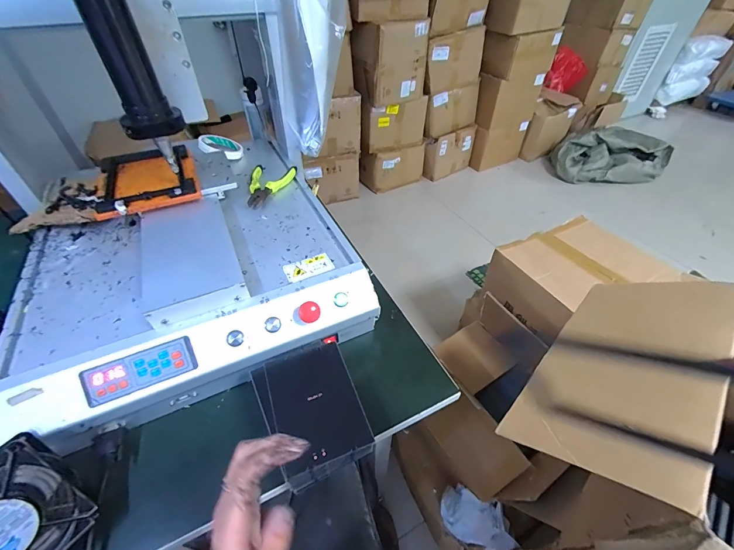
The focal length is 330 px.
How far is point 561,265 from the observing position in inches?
38.27

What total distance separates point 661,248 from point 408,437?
2.139 metres

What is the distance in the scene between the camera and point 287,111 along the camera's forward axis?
26.26 inches

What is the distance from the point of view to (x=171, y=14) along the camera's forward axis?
440mm

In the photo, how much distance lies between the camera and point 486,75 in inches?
81.23

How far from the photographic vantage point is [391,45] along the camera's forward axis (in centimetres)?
161.9

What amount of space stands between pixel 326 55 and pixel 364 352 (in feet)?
1.865

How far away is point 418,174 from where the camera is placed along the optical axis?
7.757 feet

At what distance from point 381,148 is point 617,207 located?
5.482ft

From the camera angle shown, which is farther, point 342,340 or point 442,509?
point 442,509

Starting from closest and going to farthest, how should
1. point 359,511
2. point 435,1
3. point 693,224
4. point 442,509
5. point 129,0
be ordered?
point 129,0
point 359,511
point 442,509
point 435,1
point 693,224

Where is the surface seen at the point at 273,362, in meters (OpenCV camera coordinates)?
(-0.131, 0.122, 0.460)

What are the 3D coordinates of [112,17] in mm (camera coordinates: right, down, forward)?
(-296, -299, 383)

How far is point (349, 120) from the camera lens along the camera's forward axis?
184.9cm

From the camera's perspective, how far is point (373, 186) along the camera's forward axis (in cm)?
225.2

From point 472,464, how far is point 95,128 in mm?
2145

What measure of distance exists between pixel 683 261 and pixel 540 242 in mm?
1603

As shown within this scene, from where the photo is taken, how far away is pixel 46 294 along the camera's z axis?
46.7 centimetres

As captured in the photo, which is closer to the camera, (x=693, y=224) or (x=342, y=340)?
(x=342, y=340)

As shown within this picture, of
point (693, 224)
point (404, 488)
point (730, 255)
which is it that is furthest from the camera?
point (693, 224)

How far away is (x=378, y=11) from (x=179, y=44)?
55.42 inches

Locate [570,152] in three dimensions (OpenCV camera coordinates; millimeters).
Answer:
(1472, -887, 2387)

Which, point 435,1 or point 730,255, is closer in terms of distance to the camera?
point 435,1
